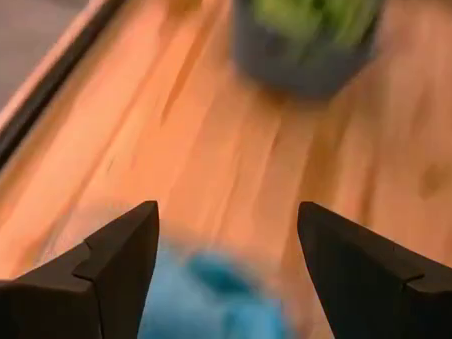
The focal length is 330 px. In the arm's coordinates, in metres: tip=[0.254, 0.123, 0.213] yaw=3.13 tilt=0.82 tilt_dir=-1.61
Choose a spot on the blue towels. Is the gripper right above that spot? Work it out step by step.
Blue towels: pixel (211, 298)
Where the gripper would land: (207, 290)
Gap right in the image ≈ -0.001 m
Gap up in the image ≈ -0.015 m
Image right, in the arm's axes = (cos(yaw), sin(yaw)) = (cos(3.13), sin(3.13)) = (-1.000, 0.012)
Image up, in the arm's axes = (-sin(yaw), cos(yaw)) = (-0.012, -1.000)
Move = gap right · image right + gap up · image up = -0.001 · (-1.000, 0.012) + (-0.015) · (-0.012, -1.000) = (0.001, 0.015) m
New position = tip + move = (0.254, 0.123) + (0.001, 0.015) = (0.255, 0.138) m
Distance to move = √(0.001² + 0.015²) = 0.015 m
Lined up (within 0.02 m)? 0.015 < 0.02, so yes
